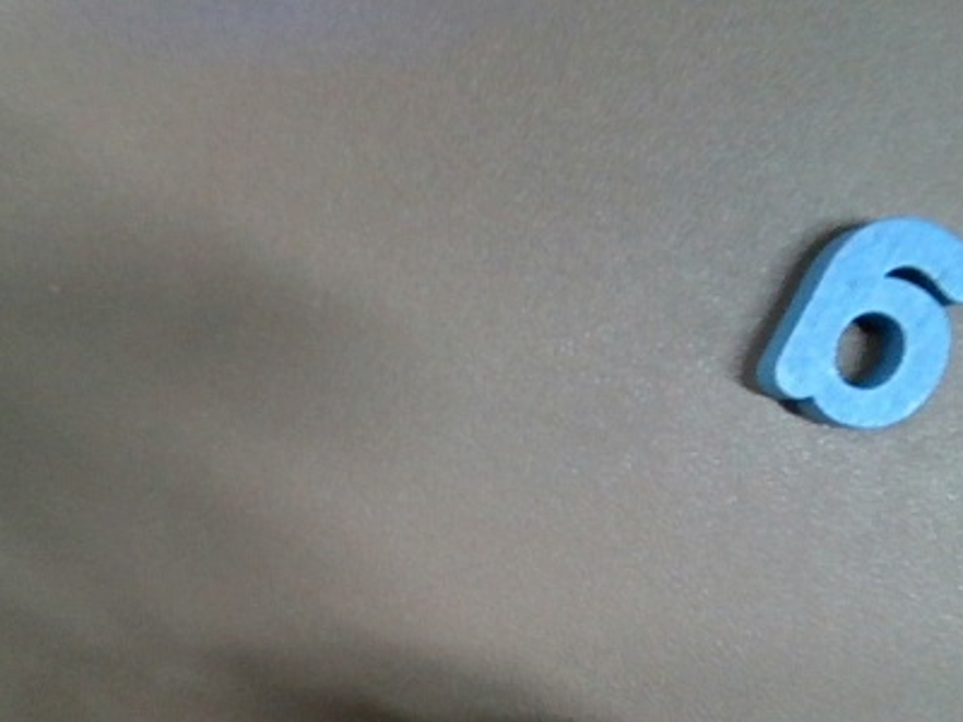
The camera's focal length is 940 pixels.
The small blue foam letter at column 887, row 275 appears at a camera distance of 142 millimeters.
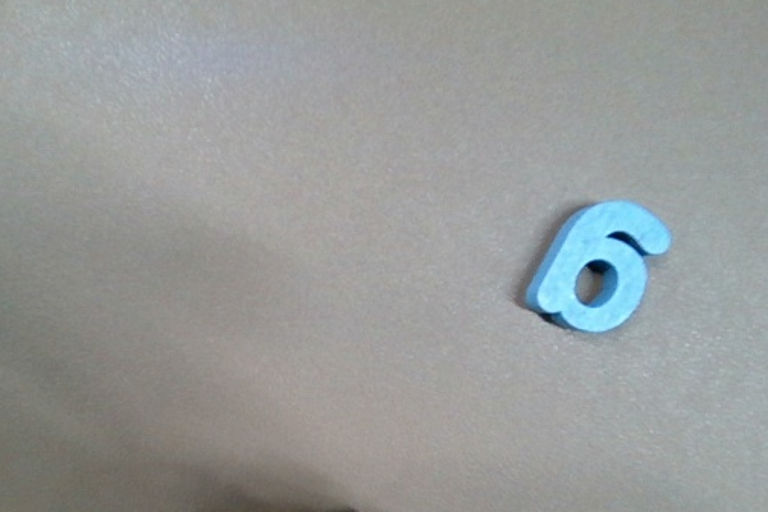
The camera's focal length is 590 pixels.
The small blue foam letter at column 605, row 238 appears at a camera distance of 143 millimeters.
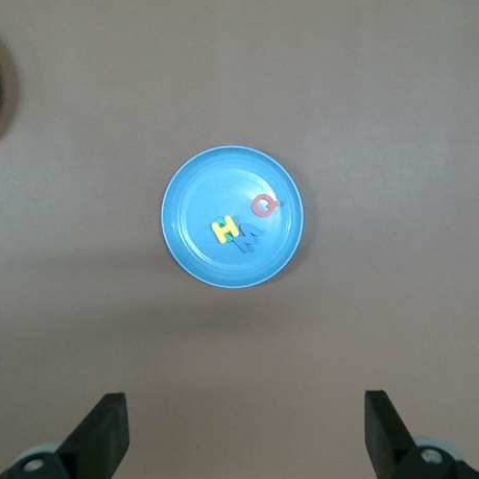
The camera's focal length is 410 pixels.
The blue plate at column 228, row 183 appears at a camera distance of 573 millimeters.
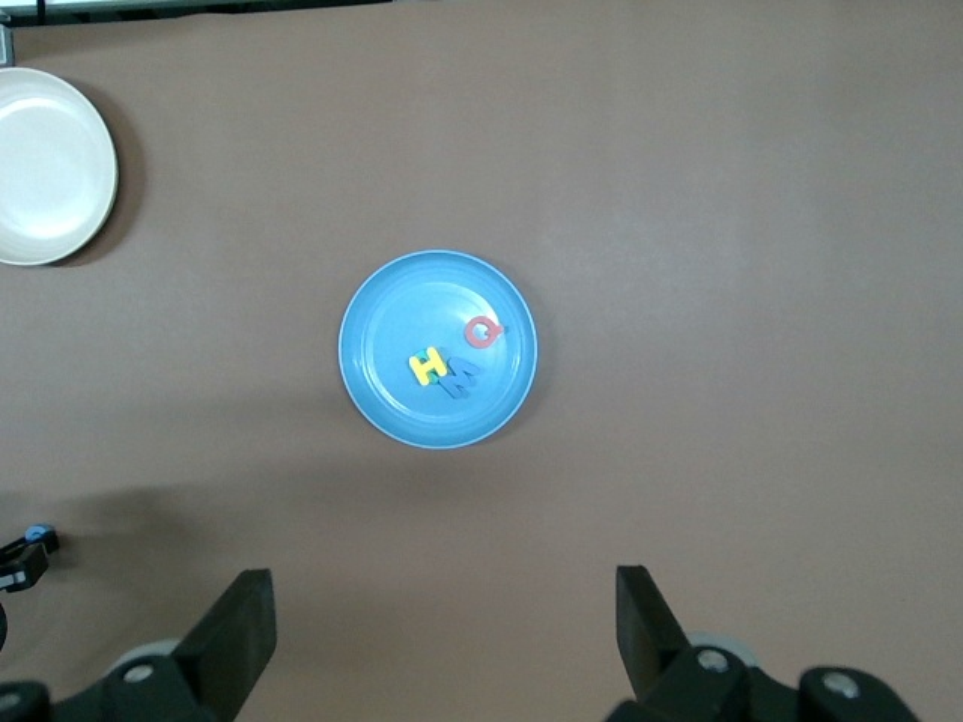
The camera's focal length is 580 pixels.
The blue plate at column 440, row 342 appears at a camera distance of 595 millimeters.
